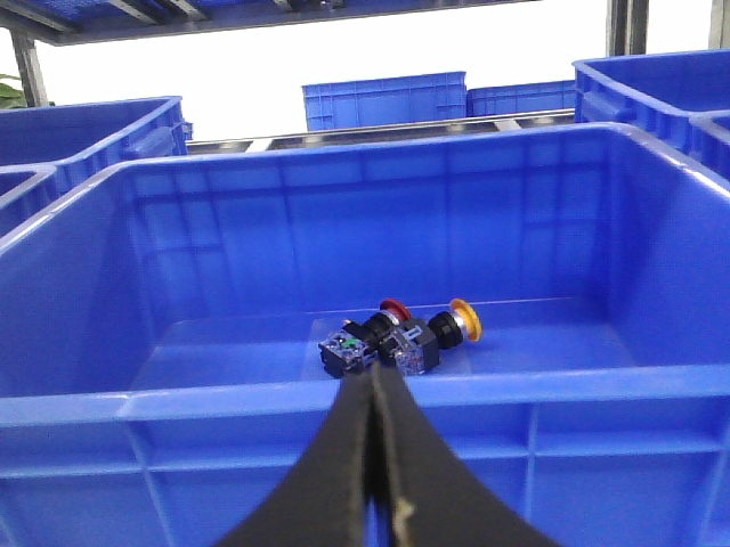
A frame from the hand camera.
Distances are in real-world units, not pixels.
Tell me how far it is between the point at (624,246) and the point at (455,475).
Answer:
41.9 centimetres
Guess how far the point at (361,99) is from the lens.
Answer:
148.7 centimetres
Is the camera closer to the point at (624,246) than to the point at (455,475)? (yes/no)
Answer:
no
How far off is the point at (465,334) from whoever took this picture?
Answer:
45.4 centimetres
